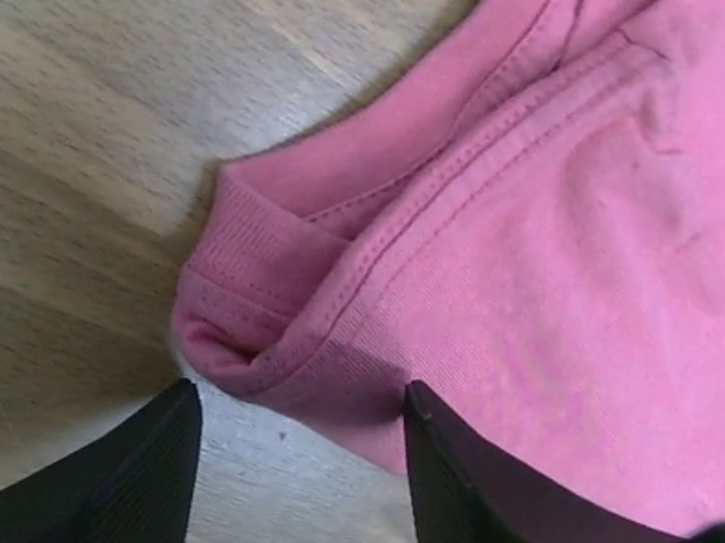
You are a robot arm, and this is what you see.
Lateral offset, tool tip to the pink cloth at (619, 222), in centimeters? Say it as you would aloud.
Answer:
right eight centimetres
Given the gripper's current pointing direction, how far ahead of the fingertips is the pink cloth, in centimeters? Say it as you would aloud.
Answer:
four centimetres
